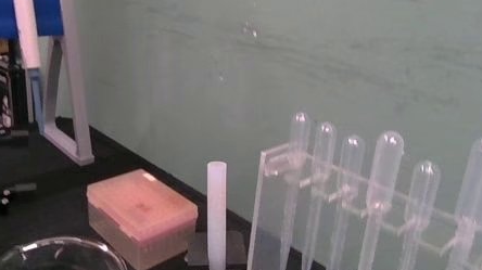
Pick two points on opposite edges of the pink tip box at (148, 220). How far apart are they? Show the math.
True span ~ 12.7 cm
Opposite edges: (105, 180), (181, 251)
Span in the image = sqrt((181 - 105)**2 + (251 - 180)**2) = 104 px
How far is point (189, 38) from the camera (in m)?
1.008
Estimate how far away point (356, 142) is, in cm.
27.1
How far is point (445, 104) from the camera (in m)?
0.604
